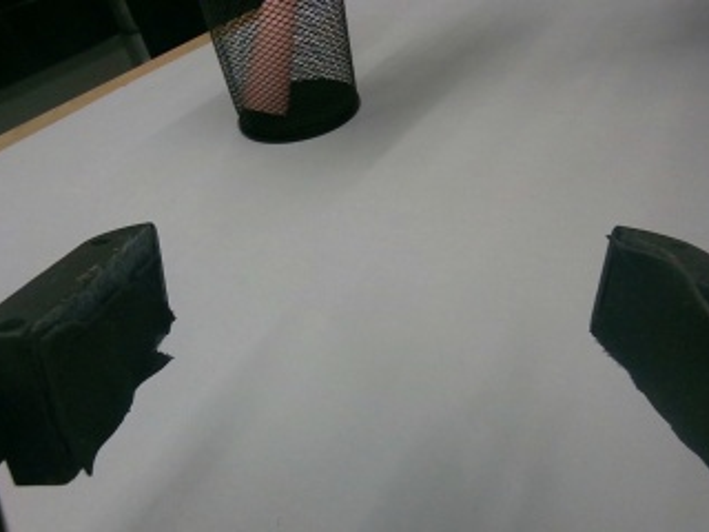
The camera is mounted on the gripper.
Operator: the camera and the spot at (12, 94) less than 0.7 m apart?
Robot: no
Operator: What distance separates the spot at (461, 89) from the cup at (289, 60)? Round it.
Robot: approximately 0.12 m
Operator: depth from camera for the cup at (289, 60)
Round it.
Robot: approximately 0.27 m
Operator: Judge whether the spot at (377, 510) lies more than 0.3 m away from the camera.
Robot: no
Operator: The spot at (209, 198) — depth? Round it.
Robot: approximately 0.27 m
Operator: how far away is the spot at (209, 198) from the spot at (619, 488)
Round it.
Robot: approximately 0.23 m
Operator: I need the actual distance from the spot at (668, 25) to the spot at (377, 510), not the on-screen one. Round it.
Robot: approximately 0.39 m
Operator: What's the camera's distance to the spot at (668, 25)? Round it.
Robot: approximately 0.35 m
